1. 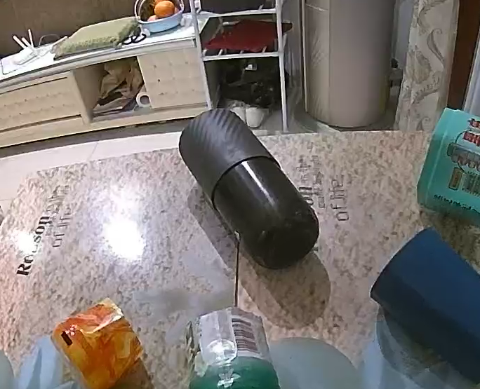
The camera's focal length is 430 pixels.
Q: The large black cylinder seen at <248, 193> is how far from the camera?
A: about 33.7 centimetres
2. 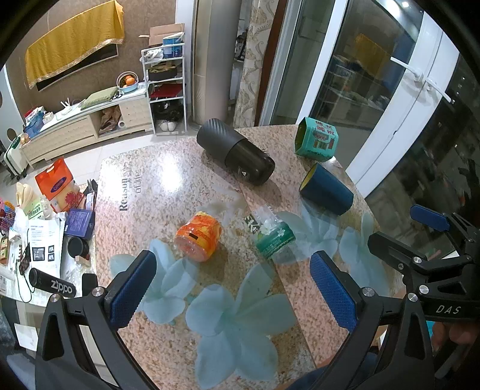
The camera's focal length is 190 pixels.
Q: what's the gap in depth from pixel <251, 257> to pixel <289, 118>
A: about 140.8 centimetres
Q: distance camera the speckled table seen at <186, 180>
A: about 38.2 centimetres
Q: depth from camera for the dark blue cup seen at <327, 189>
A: about 34.0 centimetres
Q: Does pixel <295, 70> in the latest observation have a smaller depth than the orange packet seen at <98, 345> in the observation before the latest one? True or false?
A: false
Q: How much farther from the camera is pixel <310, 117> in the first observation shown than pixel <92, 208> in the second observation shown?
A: 121.7 centimetres
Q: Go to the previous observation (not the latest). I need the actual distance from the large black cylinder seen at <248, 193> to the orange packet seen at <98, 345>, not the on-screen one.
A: about 15.9 centimetres
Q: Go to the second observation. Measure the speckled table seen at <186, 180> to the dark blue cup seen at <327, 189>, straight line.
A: about 29.3 centimetres
